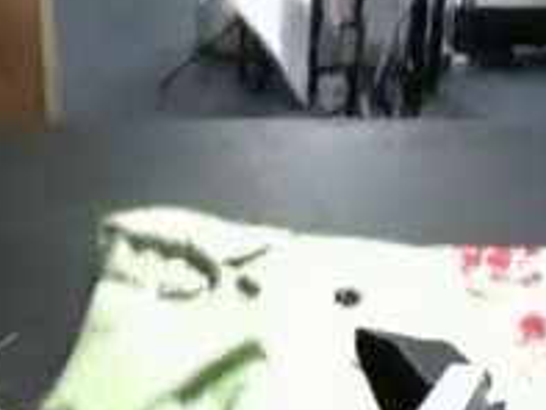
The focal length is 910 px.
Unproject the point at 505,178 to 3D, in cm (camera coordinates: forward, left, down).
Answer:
(67.1, -16.1, -2.0)

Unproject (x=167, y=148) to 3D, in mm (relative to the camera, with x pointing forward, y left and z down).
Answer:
(694, 83, -44)

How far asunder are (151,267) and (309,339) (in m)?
0.100

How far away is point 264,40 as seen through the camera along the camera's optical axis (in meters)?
3.376

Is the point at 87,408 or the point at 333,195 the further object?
the point at 333,195

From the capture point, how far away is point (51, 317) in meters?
0.462

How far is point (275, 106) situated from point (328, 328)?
3034 millimetres

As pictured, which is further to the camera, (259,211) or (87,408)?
(259,211)

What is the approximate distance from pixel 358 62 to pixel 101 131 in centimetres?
196.7

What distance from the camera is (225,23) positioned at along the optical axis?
12.915 feet

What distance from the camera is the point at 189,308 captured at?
425 mm

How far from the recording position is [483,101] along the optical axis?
3596mm

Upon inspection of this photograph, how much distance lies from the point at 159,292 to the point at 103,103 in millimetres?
3044

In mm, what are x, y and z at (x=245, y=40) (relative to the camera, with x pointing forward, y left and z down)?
(3775, 126, -687)

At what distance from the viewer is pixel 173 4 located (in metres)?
5.087

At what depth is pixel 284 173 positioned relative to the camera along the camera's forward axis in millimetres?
659

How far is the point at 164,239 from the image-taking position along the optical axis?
1.560 feet

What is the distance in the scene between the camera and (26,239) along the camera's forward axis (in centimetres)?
54.0

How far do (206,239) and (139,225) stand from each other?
1.59 inches

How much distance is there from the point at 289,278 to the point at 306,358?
0.209ft
